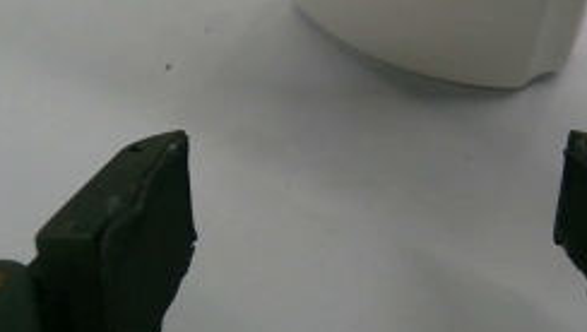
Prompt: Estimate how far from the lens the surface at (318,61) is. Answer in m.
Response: 0.177

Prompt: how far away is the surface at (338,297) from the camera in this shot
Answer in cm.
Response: 13.8

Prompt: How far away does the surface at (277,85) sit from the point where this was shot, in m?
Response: 0.174

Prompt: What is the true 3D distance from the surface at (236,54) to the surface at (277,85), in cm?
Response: 2.1

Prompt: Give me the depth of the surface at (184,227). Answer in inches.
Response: 3.6

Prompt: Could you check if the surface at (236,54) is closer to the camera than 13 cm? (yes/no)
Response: No

